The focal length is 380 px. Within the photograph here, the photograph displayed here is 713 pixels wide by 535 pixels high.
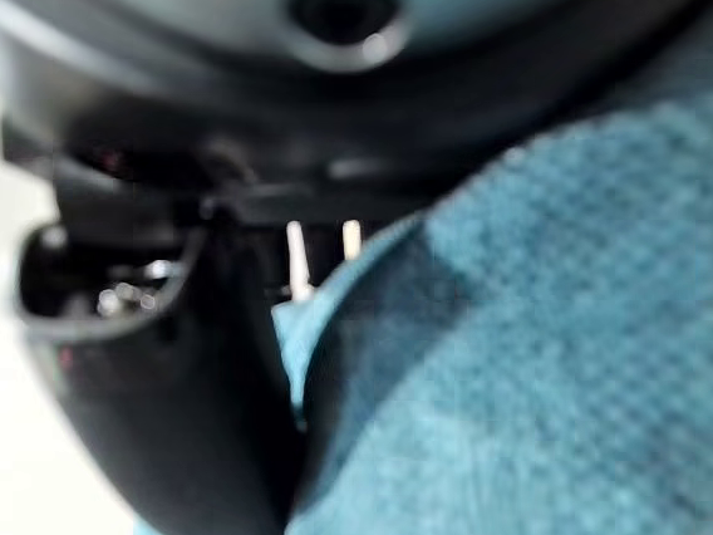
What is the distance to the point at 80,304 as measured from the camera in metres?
0.065

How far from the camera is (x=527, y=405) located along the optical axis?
0.178 ft

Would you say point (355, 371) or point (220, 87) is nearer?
point (220, 87)

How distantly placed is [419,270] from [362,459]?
35mm

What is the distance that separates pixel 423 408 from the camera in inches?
2.42

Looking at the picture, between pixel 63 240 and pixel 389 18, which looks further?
pixel 63 240

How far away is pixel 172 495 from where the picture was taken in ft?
0.216

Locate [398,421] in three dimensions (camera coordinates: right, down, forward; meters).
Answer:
(0.007, 0.026, 0.063)

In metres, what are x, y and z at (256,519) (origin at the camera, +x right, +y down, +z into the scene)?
(-0.020, 0.050, 0.072)

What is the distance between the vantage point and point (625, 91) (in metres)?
0.050

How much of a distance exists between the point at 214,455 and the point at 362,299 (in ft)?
0.122

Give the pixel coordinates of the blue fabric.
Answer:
(561, 357)

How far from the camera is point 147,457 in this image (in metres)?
0.061

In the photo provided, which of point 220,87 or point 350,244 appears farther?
point 350,244

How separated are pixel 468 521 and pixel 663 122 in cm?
6.2

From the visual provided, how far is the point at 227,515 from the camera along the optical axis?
2.76 inches

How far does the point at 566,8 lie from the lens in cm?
4.3

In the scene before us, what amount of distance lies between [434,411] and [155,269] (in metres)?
0.051
